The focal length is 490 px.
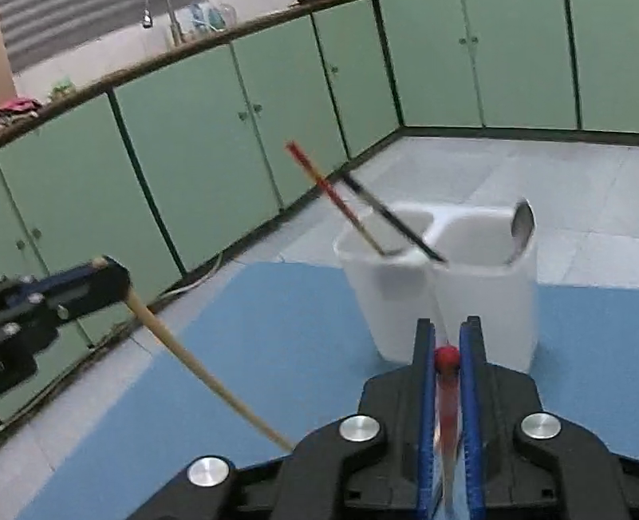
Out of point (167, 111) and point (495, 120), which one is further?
point (495, 120)

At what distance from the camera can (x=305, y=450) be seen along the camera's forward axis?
77 millimetres

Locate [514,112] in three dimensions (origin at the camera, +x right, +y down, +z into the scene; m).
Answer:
(0.840, -0.646, 1.948)

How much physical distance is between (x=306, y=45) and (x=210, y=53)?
0.474 m

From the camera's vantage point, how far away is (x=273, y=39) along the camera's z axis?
1.745 metres

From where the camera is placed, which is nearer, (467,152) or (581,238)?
(581,238)

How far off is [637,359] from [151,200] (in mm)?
1509

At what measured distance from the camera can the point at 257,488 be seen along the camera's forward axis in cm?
7.7

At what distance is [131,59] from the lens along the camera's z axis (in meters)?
1.881

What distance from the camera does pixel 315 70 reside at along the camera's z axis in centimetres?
193.6

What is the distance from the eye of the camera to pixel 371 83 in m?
2.200

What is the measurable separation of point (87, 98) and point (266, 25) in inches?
29.71

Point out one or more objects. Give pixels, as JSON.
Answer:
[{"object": "red-ended chopstick", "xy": [447, 386]}]

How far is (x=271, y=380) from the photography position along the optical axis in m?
0.458

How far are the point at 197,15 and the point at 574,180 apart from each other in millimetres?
1777

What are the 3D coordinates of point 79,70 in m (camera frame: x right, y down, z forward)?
(-1.033, -0.713, 1.738)

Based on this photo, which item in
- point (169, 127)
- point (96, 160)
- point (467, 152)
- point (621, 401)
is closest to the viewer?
point (621, 401)

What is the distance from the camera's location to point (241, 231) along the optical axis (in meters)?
1.827
